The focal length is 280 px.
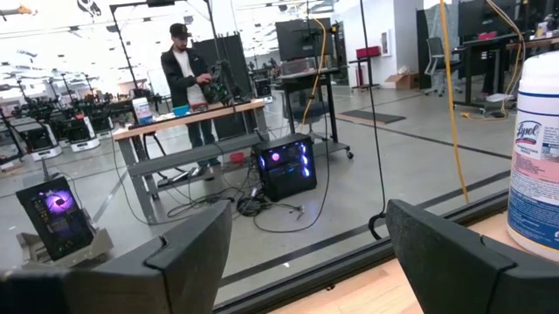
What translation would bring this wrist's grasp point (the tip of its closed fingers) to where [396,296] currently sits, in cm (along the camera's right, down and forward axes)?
(11.4, 12.9, 19.3)

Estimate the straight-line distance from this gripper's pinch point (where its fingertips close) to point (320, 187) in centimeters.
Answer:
209.1

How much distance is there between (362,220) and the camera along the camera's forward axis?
1.686 metres

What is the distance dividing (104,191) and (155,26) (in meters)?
2.147

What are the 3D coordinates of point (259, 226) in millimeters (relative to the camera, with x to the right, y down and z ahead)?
(-142, 428, 1827)

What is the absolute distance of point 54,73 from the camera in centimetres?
372.2

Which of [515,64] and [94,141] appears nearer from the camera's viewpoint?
[515,64]

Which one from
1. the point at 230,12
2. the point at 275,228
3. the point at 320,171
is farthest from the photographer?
the point at 230,12

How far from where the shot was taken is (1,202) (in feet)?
9.475

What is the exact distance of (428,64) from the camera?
163.15 inches

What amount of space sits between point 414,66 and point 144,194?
4426 millimetres

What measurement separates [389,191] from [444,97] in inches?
110.98

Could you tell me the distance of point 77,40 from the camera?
3651 millimetres

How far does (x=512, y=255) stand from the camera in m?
0.064

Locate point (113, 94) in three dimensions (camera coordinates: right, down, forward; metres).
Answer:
(-2.369, -0.924, 3.957)

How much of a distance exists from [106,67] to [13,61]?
1.069m

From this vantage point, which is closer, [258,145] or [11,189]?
[258,145]

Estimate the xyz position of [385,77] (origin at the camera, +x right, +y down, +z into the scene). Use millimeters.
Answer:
(1769, -1415, 4805)

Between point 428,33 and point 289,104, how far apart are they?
2893 mm

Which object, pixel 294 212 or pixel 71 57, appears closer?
pixel 294 212

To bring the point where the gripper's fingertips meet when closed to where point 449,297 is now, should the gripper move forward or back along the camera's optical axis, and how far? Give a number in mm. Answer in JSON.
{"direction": "back", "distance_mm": 37}

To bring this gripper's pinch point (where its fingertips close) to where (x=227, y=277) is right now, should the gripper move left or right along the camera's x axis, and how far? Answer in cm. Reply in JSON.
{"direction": "left", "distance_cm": 28.9}

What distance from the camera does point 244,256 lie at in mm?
1575

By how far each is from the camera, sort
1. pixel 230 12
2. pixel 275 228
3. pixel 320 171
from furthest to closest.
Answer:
pixel 230 12
pixel 320 171
pixel 275 228

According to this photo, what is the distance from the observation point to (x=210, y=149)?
1.935m

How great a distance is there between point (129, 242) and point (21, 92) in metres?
3.481

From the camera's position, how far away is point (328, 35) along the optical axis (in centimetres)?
232.3
